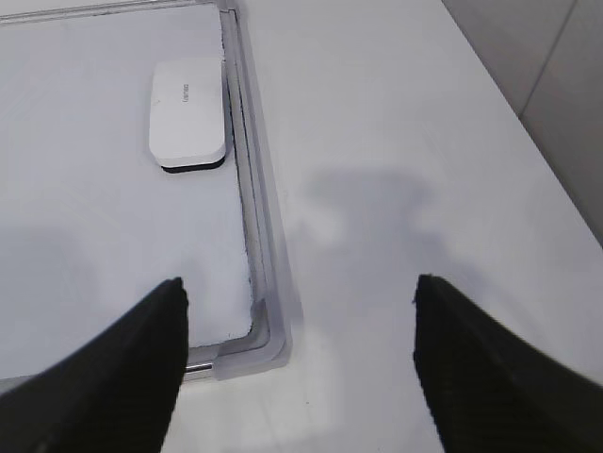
* **end effector lateral offset to the eraser (metres; count right as positive):** -0.089
* **gripper advance to level with the eraser (metres):** 0.292
